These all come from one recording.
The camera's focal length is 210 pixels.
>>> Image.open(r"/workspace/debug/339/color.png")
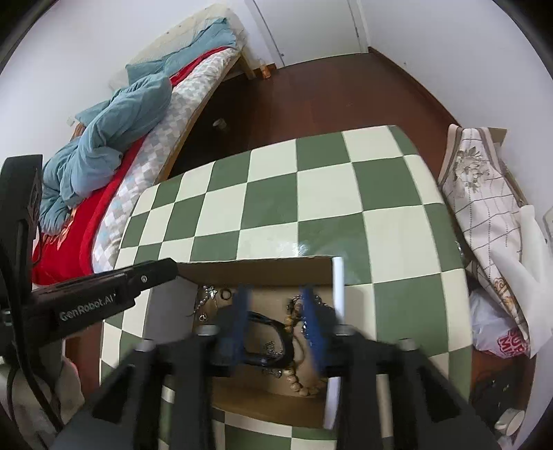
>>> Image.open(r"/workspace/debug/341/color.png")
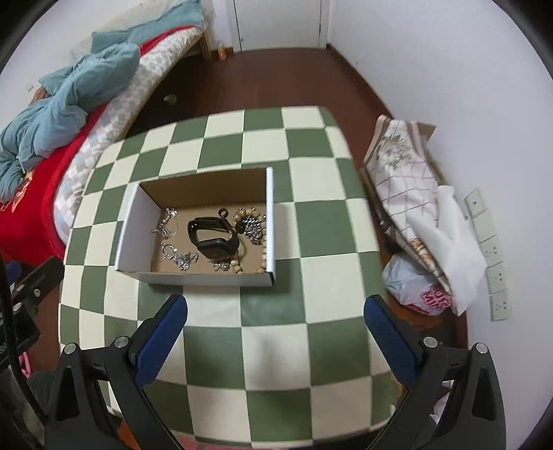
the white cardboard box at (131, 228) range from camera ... 22.0 centimetres
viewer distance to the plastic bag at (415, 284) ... 53.9 centimetres
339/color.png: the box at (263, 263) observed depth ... 16.4 centimetres
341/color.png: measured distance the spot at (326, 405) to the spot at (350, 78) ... 182.0 centimetres
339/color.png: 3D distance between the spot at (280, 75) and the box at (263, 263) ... 198.5 centimetres
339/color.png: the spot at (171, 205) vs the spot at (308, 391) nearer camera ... the spot at (308, 391)
